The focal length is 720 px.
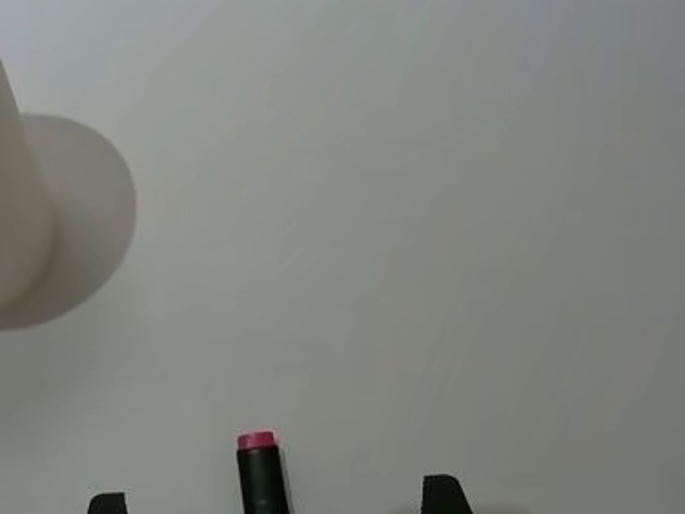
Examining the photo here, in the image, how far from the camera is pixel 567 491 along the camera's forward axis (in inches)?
9.61

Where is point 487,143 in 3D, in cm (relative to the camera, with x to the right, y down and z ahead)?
(5.8, -4.6, 30.3)

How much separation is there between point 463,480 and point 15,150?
0.582ft

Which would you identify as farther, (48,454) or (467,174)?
(467,174)

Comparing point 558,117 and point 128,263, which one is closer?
point 128,263

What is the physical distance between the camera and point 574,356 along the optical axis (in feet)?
0.871

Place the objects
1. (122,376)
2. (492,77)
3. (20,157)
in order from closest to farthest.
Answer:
(20,157) < (122,376) < (492,77)

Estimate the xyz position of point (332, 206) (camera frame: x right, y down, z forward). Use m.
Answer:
(-0.005, -0.019, 0.283)

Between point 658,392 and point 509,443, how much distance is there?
58 mm

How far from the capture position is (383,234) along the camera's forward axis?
28.0 cm

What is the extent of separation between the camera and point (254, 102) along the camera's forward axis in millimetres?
302

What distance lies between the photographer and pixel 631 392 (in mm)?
262

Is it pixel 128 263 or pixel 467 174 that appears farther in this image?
pixel 467 174

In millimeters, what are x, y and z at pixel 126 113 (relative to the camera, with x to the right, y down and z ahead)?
(-90, -60, 294)

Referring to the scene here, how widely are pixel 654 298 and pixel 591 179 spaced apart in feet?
0.174

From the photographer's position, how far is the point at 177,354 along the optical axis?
0.818 ft

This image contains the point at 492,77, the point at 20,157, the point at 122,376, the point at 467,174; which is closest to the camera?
the point at 20,157

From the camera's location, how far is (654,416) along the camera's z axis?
0.849ft

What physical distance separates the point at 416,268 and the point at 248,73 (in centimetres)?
11.2

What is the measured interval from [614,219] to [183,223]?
0.167 meters

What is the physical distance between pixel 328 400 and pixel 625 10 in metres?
0.227

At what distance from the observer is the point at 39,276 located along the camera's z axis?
0.256m

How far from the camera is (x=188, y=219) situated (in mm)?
274
